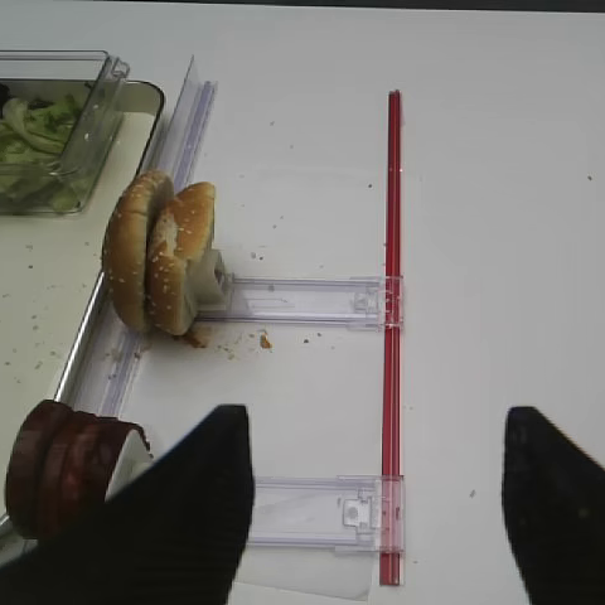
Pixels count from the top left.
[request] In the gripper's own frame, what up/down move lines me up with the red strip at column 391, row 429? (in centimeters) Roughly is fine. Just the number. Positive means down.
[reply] 13
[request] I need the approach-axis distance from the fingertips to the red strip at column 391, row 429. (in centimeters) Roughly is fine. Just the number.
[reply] 20
